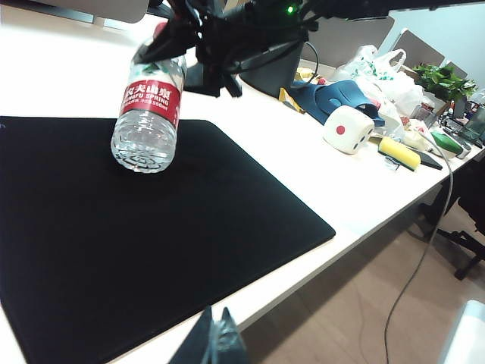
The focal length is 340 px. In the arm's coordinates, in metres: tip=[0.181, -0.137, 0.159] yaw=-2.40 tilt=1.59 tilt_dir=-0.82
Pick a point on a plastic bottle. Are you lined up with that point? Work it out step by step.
Plastic bottle: pixel (144, 140)
Going straight down, the gripper lands: below the image
Gap right in the image ≈ -0.076 m
Gap up in the image ≈ 0.256 m
Image right, in the arm's axes = (cos(yaw), sin(yaw)) = (cos(-2.40), sin(-2.40)) = (-0.737, -0.675)
Image up, in the arm's axes = (-sin(yaw), cos(yaw)) = (0.675, -0.737)
Move = gap right * image right + gap up * image up = -0.076 * (-0.737, -0.675) + 0.256 * (0.675, -0.737) = (0.229, -0.137) m
Target = tip + move = (0.181, -0.137) + (0.229, -0.137) = (0.410, -0.274) m
Length of the move = sqrt(0.229^2 + (-0.137)^2) = 0.267 m
Lined up (within 0.02 m)? 0.267 >= 0.02, so no
